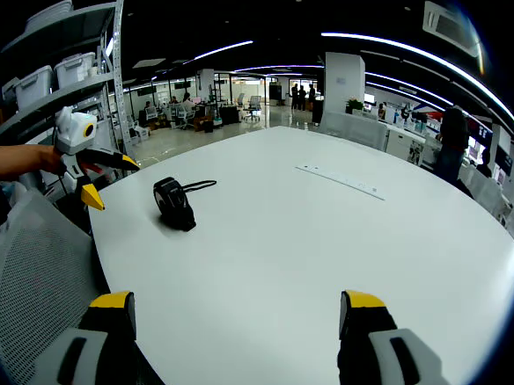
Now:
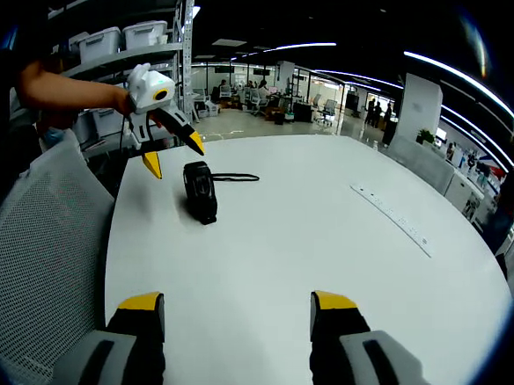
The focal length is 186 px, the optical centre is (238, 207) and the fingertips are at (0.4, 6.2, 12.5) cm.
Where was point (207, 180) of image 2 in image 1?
[180, 191]
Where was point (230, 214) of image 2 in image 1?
[206, 218]
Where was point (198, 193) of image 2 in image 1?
[175, 205]
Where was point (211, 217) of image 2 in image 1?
[192, 222]
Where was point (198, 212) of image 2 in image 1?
[177, 222]
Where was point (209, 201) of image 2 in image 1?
[184, 210]
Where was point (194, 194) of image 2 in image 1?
[171, 206]
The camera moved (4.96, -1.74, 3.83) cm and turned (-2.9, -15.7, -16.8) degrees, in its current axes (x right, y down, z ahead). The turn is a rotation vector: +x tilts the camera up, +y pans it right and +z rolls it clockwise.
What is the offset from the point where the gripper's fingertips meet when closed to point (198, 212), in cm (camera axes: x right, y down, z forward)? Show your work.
Same point in image 1: (177, 222)
Lens distortion: small
Without the rotation = (177, 222) rotated by (2.9, 15.7, 16.8) degrees = (229, 202)
Parallax in x = 229 - 198 = 31 px
Pixels from centre = 229 - 238 = -9 px
Depth = (focal length * move right - pixels from centre * move ahead) / parallax = (186 * 4.96 - (-9) * 3.83) / 31 = (922.56 - (-34.47)) / 31 = 957.03 / 31 = 30.9 cm
Right of the camera ~ -6.8 cm
Down from the camera ~ 0.9 cm
From the fingertips = (right, down, depth) - fingertips = (-6.8, 0.9, 30.9) - (0.4, 6.2, 12.5) = (-7.2, -5.3, 18.4) cm
If I closed now, would that point be between the fingertips? no
